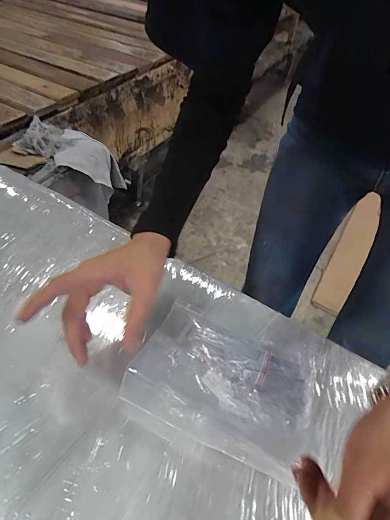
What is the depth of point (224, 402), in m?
0.353
